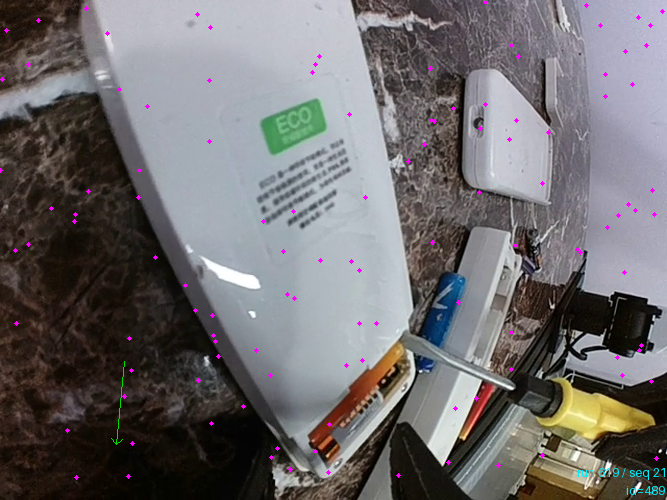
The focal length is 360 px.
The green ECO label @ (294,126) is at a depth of 6.3cm.
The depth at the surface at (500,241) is 14.5cm.
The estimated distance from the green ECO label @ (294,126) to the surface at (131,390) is 6.5cm.
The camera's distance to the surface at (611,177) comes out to 50.2cm.
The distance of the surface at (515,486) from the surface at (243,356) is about 86.8cm.
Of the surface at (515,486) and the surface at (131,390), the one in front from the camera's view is the surface at (131,390).
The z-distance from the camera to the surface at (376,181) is 8.2cm.
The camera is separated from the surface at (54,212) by 5.2cm.
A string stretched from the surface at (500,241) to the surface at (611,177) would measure 59.2cm.
